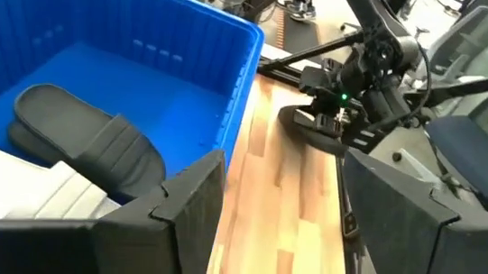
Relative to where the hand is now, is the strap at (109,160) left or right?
left

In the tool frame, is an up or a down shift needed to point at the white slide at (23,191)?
down

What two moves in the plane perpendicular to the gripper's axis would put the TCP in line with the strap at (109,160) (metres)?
left 0.227 m and down 0.144 m

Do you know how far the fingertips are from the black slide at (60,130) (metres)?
0.425 m

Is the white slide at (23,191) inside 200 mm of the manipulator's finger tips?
no

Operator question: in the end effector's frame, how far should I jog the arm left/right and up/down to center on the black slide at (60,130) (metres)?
left 0.300 m and down 0.106 m

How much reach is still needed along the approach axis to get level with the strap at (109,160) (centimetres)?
26.1 cm

